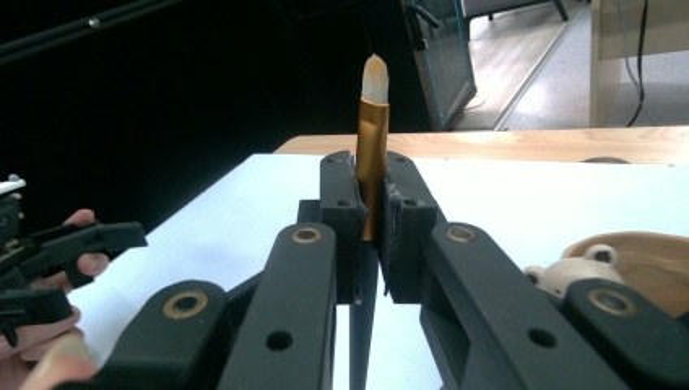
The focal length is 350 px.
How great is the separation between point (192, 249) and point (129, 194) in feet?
2.623

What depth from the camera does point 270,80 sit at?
60.17 inches

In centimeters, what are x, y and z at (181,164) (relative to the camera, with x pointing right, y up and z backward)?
(-57.2, 10.5, -124.1)

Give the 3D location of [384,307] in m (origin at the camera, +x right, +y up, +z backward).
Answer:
(0.033, -0.091, -0.283)

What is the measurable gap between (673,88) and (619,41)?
2.009ft

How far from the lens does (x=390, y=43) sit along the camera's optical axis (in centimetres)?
144.0

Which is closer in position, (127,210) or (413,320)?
(413,320)

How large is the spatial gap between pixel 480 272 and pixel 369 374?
0.209 m

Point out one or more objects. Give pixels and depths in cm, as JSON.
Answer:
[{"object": "brush", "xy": [374, 122], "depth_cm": 9.3}]

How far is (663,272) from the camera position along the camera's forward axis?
0.549 feet

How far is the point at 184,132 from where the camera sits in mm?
1245

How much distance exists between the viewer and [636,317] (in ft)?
0.177

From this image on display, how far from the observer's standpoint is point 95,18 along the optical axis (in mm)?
994

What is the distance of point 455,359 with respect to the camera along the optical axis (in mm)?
68

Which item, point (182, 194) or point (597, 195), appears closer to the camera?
point (597, 195)

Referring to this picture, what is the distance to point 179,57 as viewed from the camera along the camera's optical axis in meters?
1.212

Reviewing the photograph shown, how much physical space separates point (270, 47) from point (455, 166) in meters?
1.285

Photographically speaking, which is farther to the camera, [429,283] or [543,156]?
[543,156]
